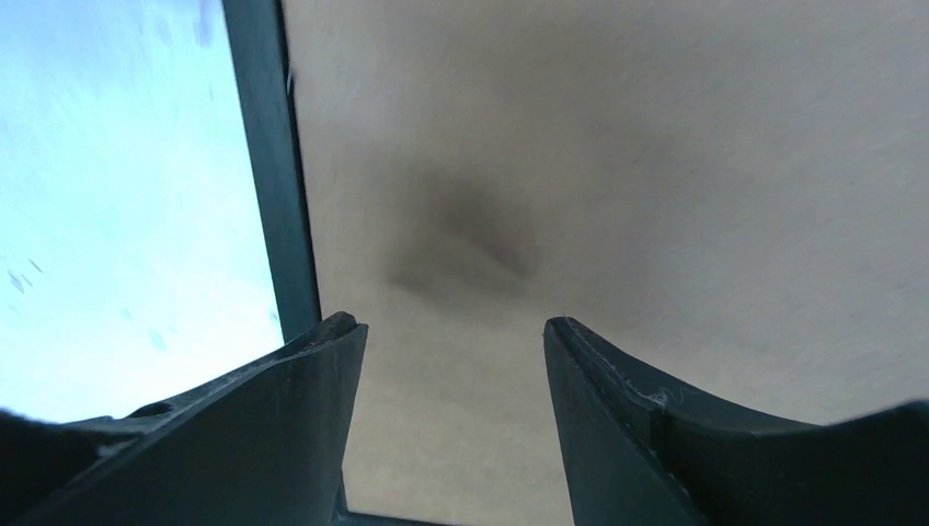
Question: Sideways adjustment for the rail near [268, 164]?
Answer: Roughly 6.1 cm to the left.

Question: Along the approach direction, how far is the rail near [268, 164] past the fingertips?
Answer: Something like 4.6 cm.

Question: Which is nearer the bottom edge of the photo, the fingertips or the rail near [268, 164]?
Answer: The fingertips are closer to the bottom edge than the rail near [268, 164].

